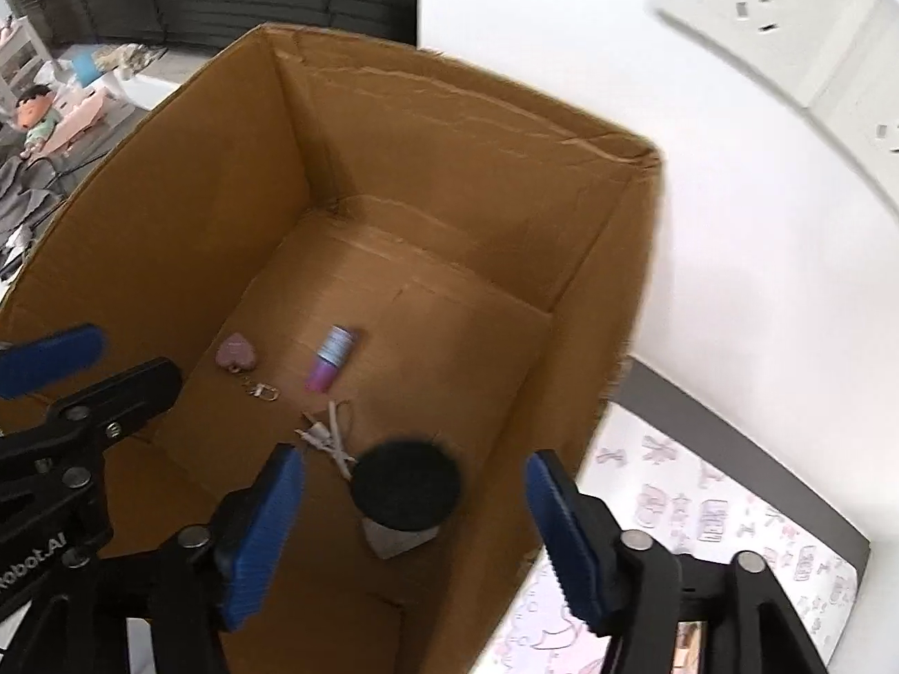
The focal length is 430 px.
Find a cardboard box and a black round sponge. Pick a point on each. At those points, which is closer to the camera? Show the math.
Cardboard box: at (423, 202), depth ≈ 33.5 cm
Black round sponge: at (403, 486), depth ≈ 30.2 cm
Compare the depths: 30.2 < 33.5
Answer: black round sponge
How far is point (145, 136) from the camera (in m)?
0.19
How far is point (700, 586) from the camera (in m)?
0.06
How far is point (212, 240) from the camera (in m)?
0.30
